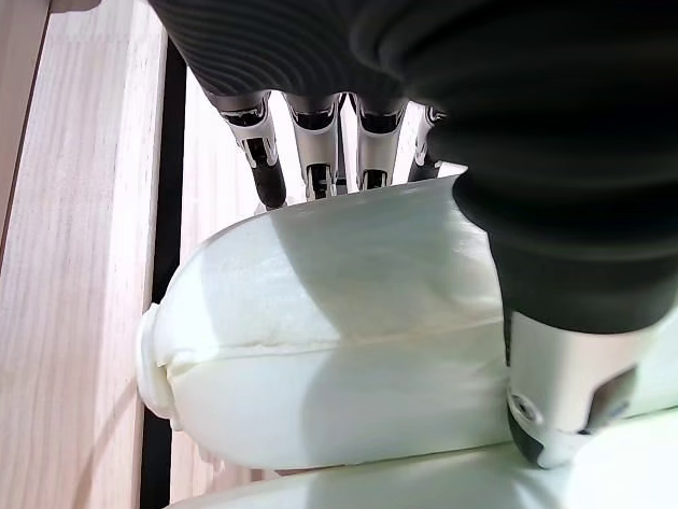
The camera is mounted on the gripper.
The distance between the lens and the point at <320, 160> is 14 cm.
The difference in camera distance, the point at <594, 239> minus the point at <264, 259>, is -5 cm.
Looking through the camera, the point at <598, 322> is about 5 cm away.
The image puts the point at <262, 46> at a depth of 7 cm.
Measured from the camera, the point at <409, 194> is 9 cm away.
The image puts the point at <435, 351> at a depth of 8 cm.
